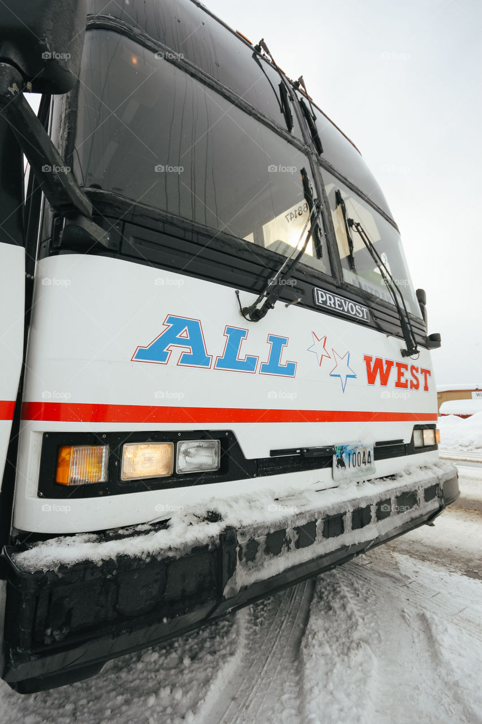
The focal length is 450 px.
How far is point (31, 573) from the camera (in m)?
1.155
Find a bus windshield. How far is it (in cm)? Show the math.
Position in the image: (187, 150)
Edges: (80, 78), (328, 256)
Size in pixels = sqrt((328 - 80)^2 + (256 - 78)^2) = 305 px
True size ≈ 117.9 cm
Depth = focal length * true size / size in pixels = 450 * 117.9 / 305 = 174.0 cm
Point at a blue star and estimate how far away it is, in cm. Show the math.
Position in the image: (342, 369)
Edges: (333, 349), (344, 392)
Size in pixels = sqrt((344 - 333)^2 + (392 - 349)^2) = 44 px
True size ≈ 20.6 cm
Depth = focal length * true size / size in pixels = 450 * 20.6 / 44 = 210.7 cm
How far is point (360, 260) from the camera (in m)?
2.412
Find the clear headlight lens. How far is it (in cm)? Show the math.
Position in the image: (147, 460)
Edges: (121, 465), (173, 455)
Size in pixels = sqrt((173 - 121)^2 + (465 - 455)^2) = 53 px
True size ≈ 16.5 cm
Depth = focal length * true size / size in pixels = 450 * 16.5 / 53 = 140.1 cm
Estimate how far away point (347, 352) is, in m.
2.110
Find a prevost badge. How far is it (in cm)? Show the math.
Position in the image: (341, 304)
Edges: (314, 293), (369, 315)
Size in pixels = sqrt((369 - 314)^2 + (315 - 293)^2) = 59 px
True size ≈ 28.2 cm
Depth = focal length * true size / size in pixels = 450 * 28.2 / 59 = 215.1 cm
